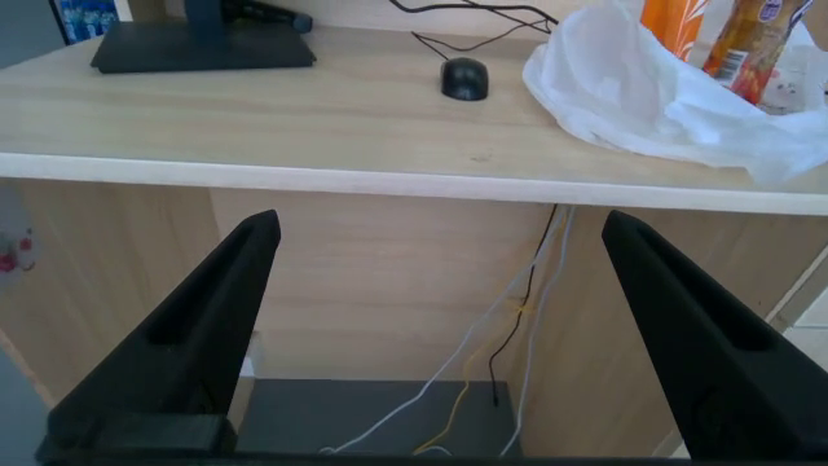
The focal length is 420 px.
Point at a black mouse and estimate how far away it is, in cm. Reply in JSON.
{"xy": [463, 73], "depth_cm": 44.4}
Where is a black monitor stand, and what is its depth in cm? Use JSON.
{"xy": [202, 44], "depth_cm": 49.3}
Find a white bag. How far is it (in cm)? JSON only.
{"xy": [630, 99], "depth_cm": 33.7}
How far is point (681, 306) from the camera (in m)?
0.095
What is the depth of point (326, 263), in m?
0.966
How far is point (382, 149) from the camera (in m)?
0.332
